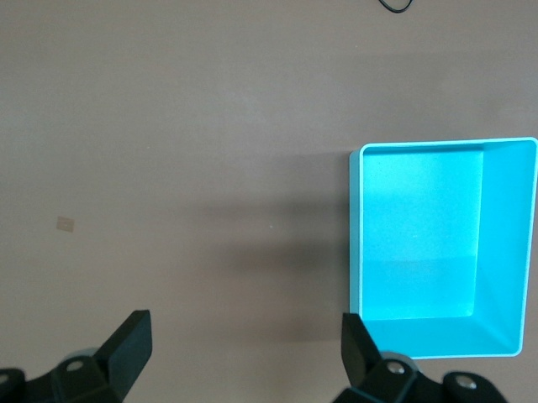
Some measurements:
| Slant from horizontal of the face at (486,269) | 89° |
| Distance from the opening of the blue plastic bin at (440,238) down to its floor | 10 centimeters |
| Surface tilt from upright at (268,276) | 90° |
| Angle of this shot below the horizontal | 81° |
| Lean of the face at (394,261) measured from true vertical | 89° |
